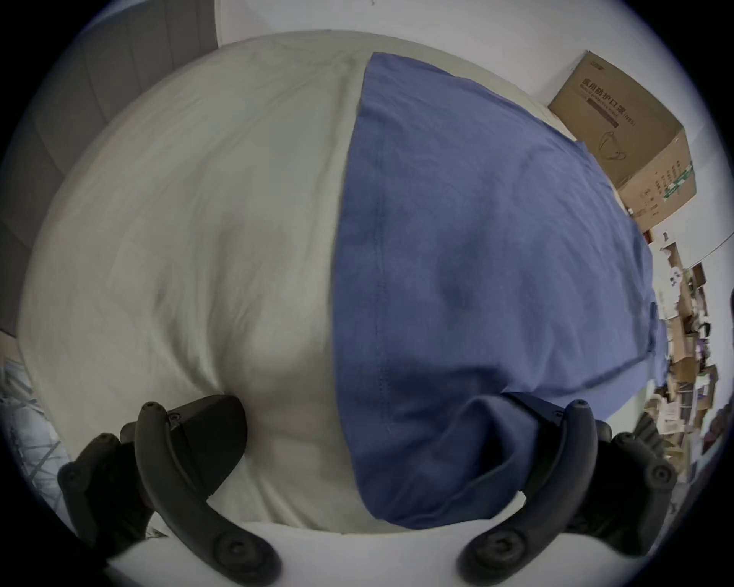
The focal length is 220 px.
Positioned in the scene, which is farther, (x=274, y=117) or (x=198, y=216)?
(x=274, y=117)

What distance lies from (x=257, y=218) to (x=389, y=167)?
0.072 m

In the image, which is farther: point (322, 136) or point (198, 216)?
point (322, 136)

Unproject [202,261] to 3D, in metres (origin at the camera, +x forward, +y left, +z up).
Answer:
(0.085, 0.080, 0.016)

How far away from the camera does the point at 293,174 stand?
93mm

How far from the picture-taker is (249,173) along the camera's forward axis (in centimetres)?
8.9

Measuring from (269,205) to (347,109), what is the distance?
100mm

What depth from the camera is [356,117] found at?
114 millimetres

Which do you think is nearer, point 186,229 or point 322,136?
point 186,229

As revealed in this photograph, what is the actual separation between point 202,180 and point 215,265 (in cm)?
5.2

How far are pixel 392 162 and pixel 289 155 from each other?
5.5 centimetres

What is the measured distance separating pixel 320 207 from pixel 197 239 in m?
0.064

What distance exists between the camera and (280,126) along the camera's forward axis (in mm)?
104

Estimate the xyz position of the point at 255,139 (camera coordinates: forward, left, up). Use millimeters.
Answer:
(97, 67, 93)

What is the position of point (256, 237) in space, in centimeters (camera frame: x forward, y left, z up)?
(8.8, 5.0, 2.6)

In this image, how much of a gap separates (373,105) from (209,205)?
0.125 m

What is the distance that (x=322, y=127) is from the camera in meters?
0.107

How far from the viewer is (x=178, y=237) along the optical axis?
0.083 meters

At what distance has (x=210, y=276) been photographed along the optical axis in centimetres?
8.5

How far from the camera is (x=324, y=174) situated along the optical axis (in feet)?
0.320

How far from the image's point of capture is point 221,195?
0.277 feet
